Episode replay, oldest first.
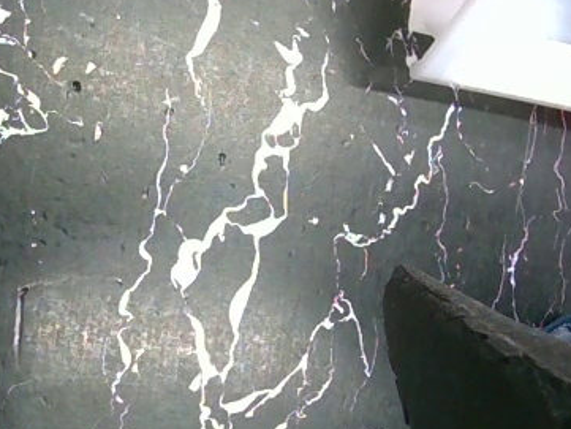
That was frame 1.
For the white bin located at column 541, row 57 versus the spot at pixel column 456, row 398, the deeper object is the white bin located at column 541, row 57.
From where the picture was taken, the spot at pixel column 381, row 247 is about 308 mm away.
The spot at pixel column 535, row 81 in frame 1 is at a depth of 286 mm.
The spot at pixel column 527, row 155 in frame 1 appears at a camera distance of 335 mm.
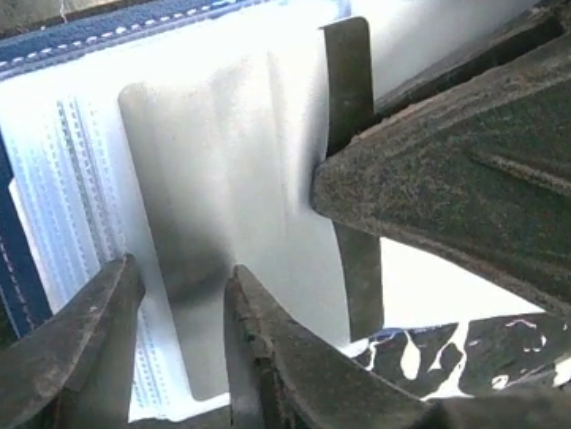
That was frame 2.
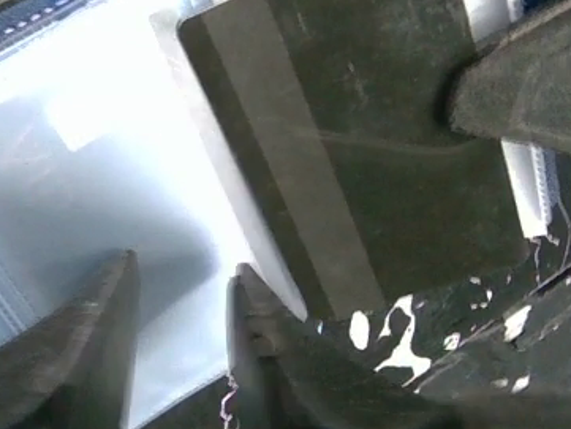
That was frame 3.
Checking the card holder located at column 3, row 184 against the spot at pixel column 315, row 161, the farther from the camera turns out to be the spot at pixel column 315, row 161.
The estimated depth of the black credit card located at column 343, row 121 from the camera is 147 mm.
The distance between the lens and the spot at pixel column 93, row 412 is 92 mm.
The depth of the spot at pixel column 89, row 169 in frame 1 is 254 mm.
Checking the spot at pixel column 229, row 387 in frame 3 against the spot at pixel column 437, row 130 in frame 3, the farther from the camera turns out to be the spot at pixel column 229, row 387 in frame 3.
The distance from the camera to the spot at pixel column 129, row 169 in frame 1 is 260 mm.
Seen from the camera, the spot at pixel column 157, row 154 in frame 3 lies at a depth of 144 mm.
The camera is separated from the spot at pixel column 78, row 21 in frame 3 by 128 mm.
